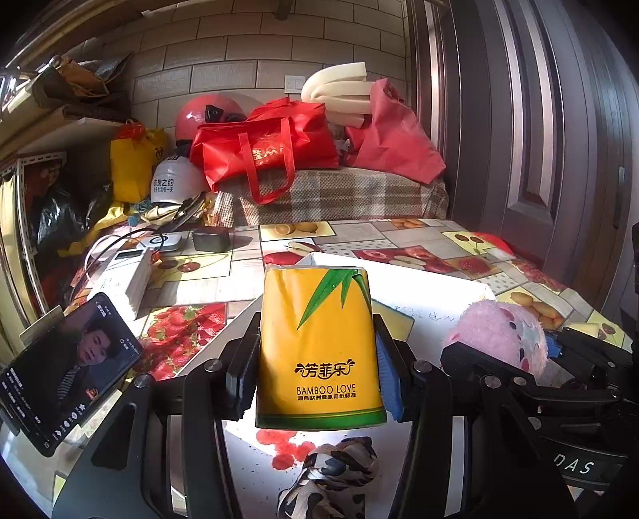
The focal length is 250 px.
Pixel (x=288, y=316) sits 3.9 in from the camera.
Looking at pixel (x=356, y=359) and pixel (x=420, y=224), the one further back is pixel (x=420, y=224).
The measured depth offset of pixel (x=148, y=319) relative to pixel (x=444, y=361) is 5.3 in.
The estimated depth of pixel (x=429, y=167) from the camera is 25.6 in.
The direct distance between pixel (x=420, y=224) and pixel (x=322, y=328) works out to 22.8 in.
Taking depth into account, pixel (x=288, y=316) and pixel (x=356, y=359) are 1.3 in apart.
